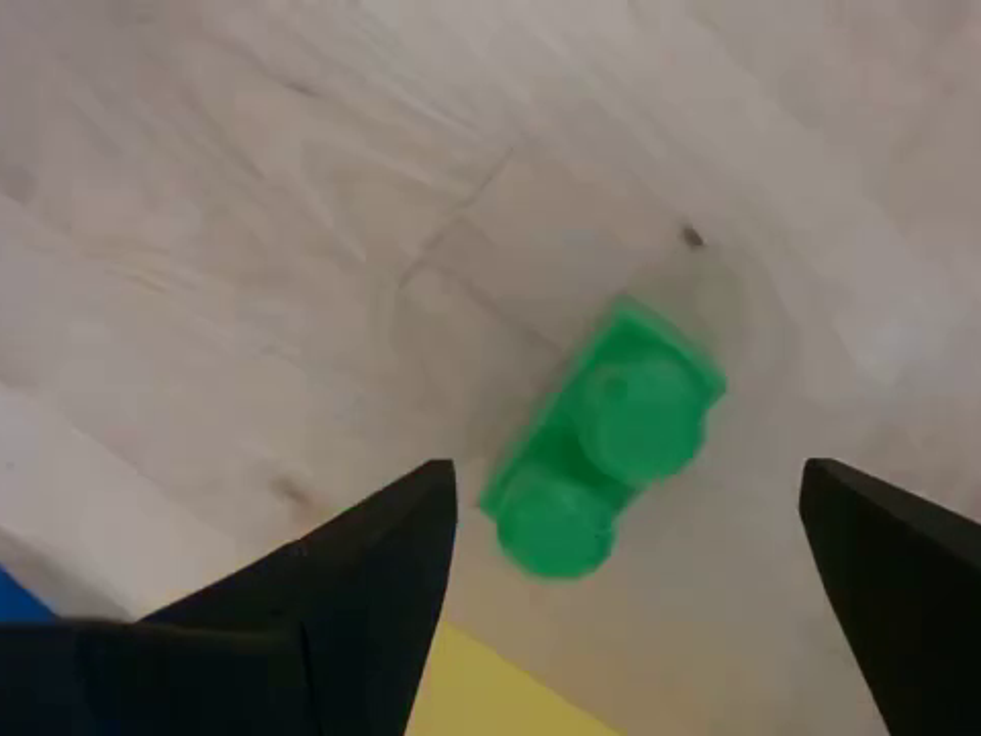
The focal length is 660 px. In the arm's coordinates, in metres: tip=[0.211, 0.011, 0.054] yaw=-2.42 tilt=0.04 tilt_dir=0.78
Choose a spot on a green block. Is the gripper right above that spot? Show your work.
Green block: pixel (614, 436)
Going straight down, the gripper lands at: (621, 397)
Offset right in the image ≈ -0.002 m
Offset up in the image ≈ -0.009 m
Image right, in the arm's axes = (cos(yaw), sin(yaw)) = (cos(-2.42), sin(-2.42)) = (-0.751, -0.661)
Image up, in the arm's axes = (-sin(yaw), cos(yaw)) = (0.661, -0.751)
Move = offset right × image right + offset up × image up = -0.002 × (-0.751, -0.661) + (-0.009) × (0.661, -0.751) = (-0.004, 0.008) m
Target = tip + move = (0.211, 0.011) + (-0.004, 0.008) = (0.207, 0.019) m
Length of the move = √((-0.004)² + 0.008²) = 0.009 m
Lined up (within 0.02 m)? 0.009 < 0.02, so yes
